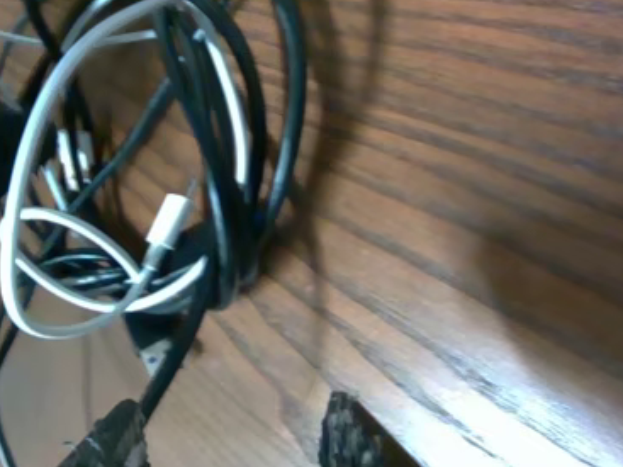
the spot at [537, 50] depth value - 12cm.
the spot at [140, 365] to the spot at [355, 294] dist - 10cm.
range delta the spot at [140, 365] minus the spot at [618, 157] - 9cm.
depth order the spot at [615, 396] vs the spot at [357, 19] - farther - The spot at [357, 19].
